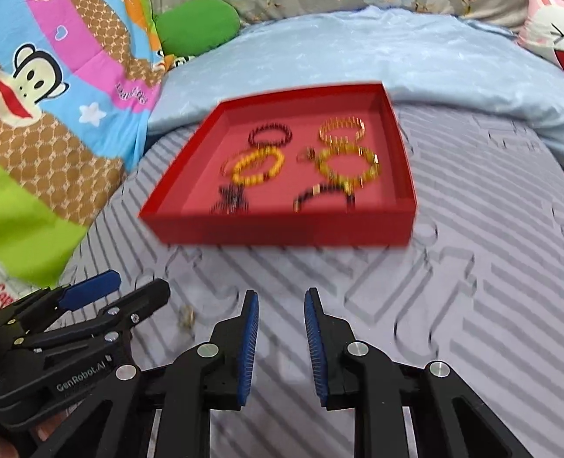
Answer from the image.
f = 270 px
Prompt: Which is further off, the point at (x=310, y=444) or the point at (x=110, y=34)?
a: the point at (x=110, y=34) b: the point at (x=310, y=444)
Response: a: the point at (x=110, y=34)

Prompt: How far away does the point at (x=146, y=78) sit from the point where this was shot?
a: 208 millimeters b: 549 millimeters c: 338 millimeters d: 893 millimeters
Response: b: 549 millimeters

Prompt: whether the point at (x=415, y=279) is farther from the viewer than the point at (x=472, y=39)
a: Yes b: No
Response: b: No

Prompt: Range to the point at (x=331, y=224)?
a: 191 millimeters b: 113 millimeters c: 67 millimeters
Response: a: 191 millimeters

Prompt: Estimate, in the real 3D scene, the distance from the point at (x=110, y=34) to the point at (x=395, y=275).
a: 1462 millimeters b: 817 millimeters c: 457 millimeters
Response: b: 817 millimeters

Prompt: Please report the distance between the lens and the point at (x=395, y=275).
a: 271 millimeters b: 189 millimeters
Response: b: 189 millimeters

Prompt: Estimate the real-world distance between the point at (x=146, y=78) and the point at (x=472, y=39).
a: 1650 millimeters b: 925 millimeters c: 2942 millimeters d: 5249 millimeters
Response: b: 925 millimeters

